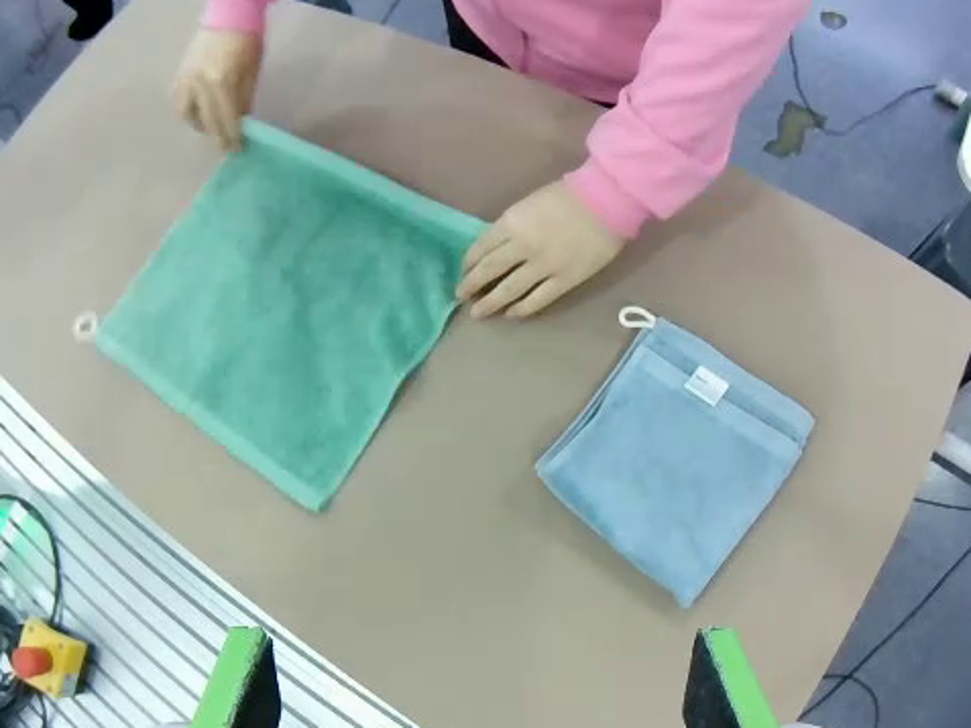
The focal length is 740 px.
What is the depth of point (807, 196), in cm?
160.3
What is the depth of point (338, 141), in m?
0.748
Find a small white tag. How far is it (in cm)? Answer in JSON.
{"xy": [705, 383], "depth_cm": 60.5}
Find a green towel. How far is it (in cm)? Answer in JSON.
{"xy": [290, 301], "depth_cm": 70.2}
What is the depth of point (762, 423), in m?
0.586
